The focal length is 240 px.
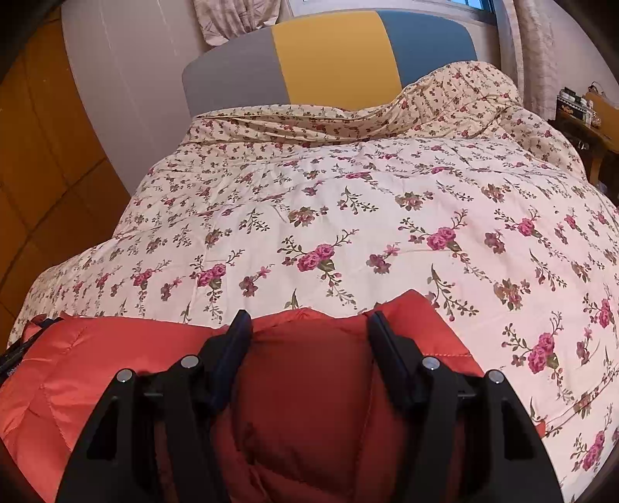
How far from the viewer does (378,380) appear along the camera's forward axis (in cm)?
8.6

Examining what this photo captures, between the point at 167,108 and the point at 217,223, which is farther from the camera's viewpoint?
the point at 167,108

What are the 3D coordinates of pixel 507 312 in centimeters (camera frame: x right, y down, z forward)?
(13.1, 3.5, 11.4)

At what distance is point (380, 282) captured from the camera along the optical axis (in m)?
0.159

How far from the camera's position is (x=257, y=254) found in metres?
0.204

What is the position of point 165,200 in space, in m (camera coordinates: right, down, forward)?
(-0.332, -0.134, 0.463)

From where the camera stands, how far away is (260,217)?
0.232m

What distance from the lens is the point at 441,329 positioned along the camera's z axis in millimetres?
108

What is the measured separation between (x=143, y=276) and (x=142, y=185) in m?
0.466

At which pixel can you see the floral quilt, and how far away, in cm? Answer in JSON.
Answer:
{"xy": [348, 201], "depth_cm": 21.8}

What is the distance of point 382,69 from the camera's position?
0.562 m

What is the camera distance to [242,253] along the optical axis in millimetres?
208

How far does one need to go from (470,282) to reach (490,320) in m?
0.031

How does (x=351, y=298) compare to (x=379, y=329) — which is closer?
(x=379, y=329)

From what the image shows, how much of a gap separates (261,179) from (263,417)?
1.299ft

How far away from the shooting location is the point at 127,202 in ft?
4.101

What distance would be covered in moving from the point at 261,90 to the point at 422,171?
0.669 metres

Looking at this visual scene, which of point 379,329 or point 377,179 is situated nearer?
point 379,329
